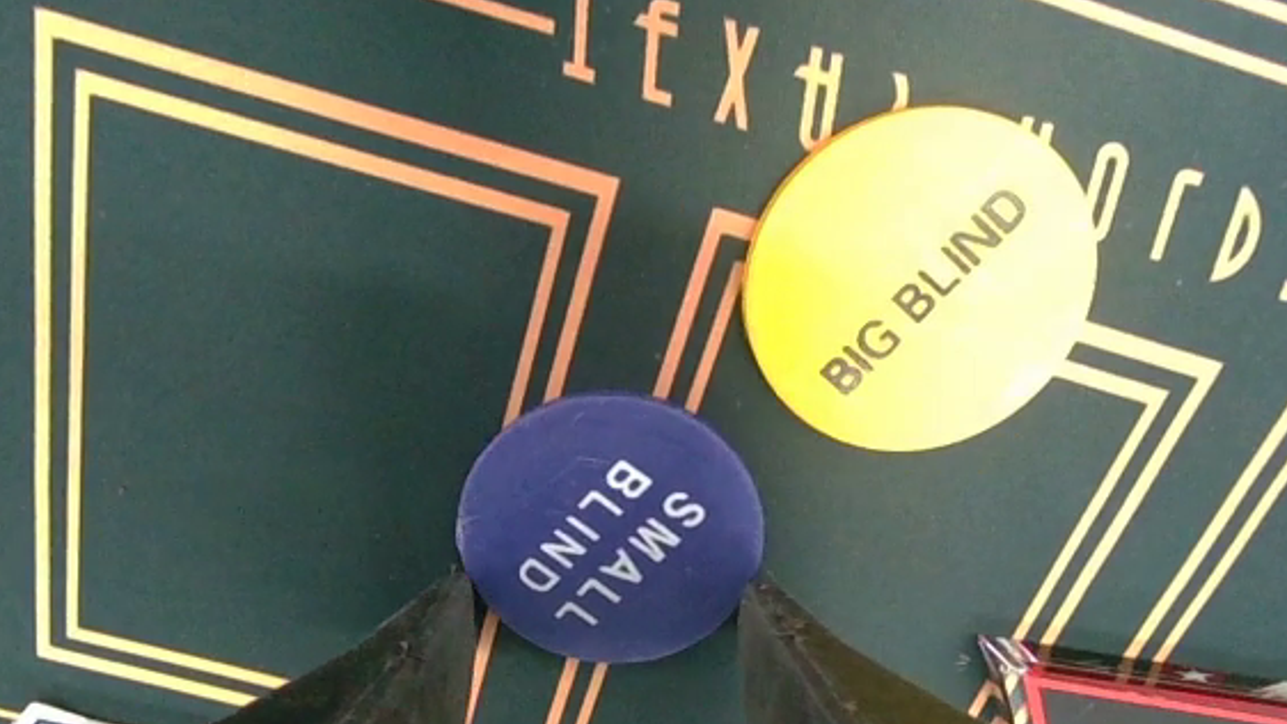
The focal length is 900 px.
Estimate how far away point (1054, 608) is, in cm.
15.0
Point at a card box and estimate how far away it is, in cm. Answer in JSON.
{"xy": [1185, 720], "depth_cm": 15.0}
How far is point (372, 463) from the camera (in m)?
0.142
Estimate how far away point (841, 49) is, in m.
0.114
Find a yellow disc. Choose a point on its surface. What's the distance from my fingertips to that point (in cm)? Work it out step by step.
Where the fingertips would meet: pixel (603, 598), depth ≈ 14.9 cm
Yellow disc: pixel (921, 273), depth ≈ 12.3 cm
Ahead = object depth - fingertip depth = 12.3 - 14.9 = -2.6 cm
Right of the fingertips ≈ 4.4 cm
Down from the fingertips ≈ -4.8 cm
Distance = √(ahead² + right² + down²) = √((-2.6)² + 4.4² + (-4.8)²) = 7.0 cm
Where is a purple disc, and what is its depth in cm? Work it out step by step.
Position in the image: (608, 525)
Edges: (456, 530), (763, 530)
Size in the image = 763 - 456 = 307 px
True size ≈ 4.7 cm
Distance = focal length · true size / size in the image = 900 · 4.7 / 307 = 13.8 cm
